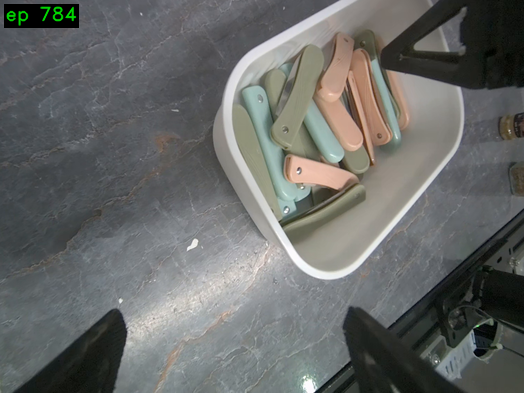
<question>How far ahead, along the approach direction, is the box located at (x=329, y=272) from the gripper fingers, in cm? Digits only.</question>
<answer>6.0</answer>
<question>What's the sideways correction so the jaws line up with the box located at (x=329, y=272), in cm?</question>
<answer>6.8 to the right</answer>
